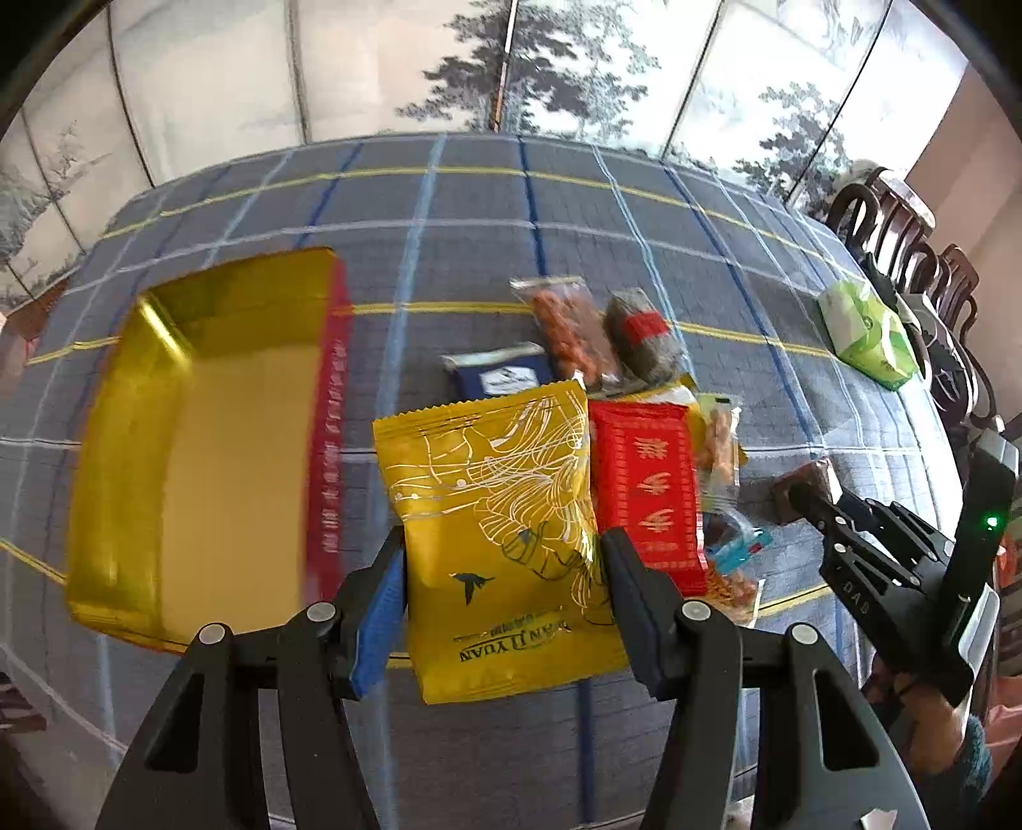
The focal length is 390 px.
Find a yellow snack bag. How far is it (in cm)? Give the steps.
Position in the image: (487, 482)
Edge pixels: (407, 559), (595, 528)
Span in pixels = sqrt((595 - 407)**2 + (559 - 528)**2) = 191 px
Actual span ~ 5.4 cm
Distance from the camera = focal length * actual span / span in pixels = 390 * 5.4 / 191 = 11.0 cm
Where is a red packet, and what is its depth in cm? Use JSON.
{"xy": [644, 471], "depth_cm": 19.5}
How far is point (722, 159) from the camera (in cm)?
83.4
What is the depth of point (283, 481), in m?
0.20
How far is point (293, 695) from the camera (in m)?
0.05
